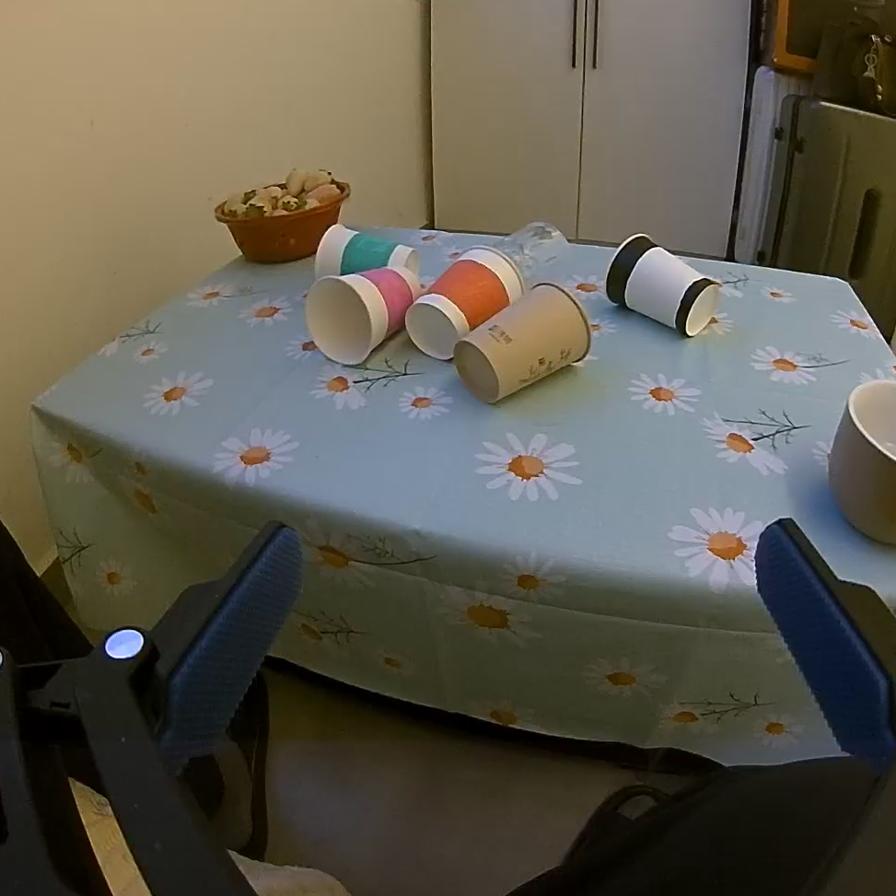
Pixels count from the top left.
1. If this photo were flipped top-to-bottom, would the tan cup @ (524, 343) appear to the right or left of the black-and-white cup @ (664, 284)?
left
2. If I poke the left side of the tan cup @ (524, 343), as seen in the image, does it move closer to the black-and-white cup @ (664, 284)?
yes
